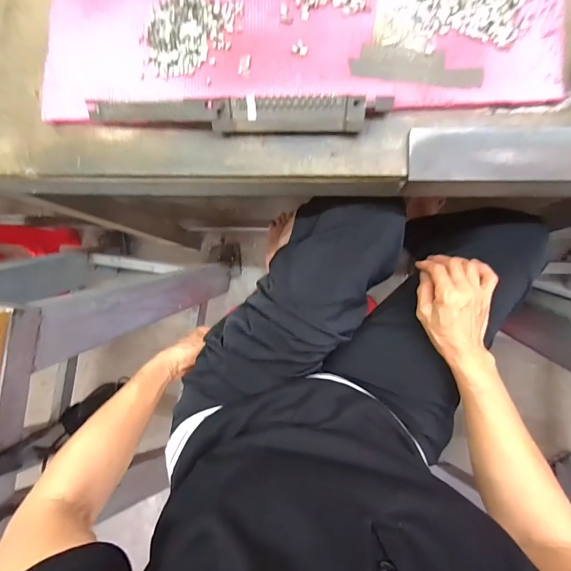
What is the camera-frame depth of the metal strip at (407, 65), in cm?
30.7
